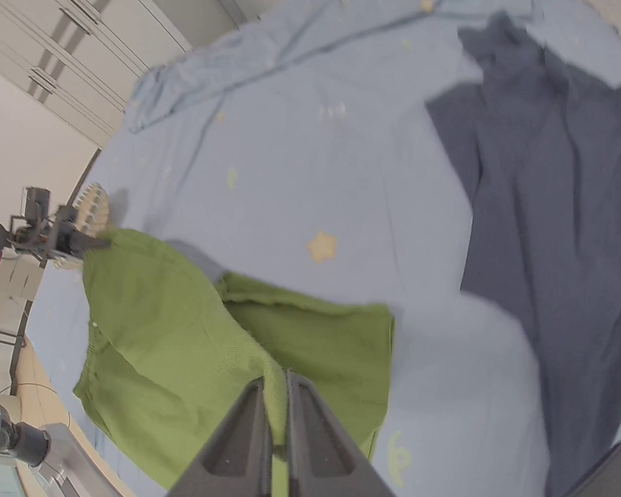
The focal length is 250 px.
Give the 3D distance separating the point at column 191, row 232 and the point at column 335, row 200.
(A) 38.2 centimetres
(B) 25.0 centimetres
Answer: (B)
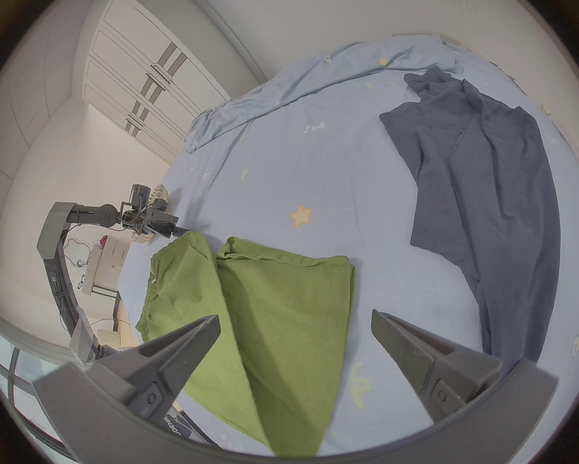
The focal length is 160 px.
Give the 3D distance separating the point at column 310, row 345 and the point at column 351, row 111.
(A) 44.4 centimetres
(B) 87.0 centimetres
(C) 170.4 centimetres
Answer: (A)
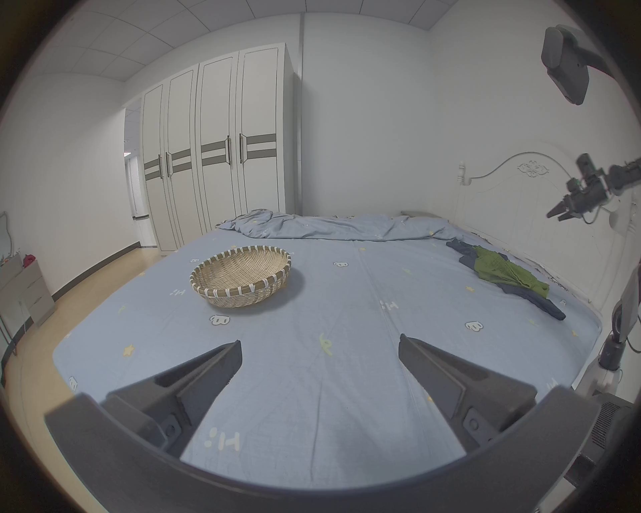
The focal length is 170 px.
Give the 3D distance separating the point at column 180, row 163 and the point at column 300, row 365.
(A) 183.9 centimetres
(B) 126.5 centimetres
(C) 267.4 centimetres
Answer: (A)
